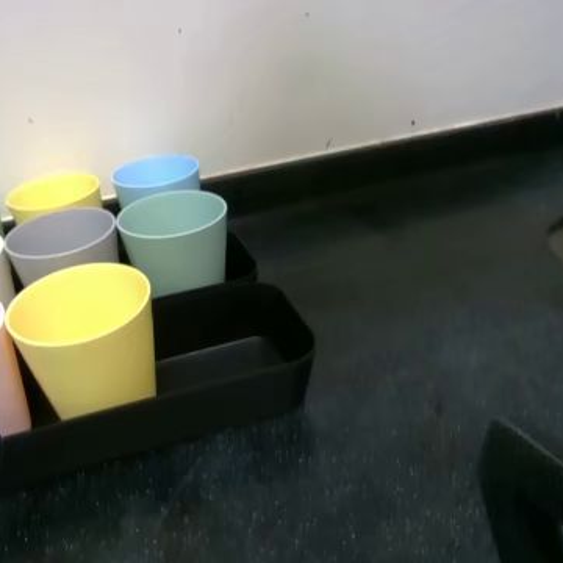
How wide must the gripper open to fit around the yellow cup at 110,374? 6.3 centimetres
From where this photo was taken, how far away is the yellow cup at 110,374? 24.9 centimetres
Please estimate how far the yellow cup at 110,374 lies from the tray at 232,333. 11.9 centimetres
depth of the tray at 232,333 34.9 centimetres
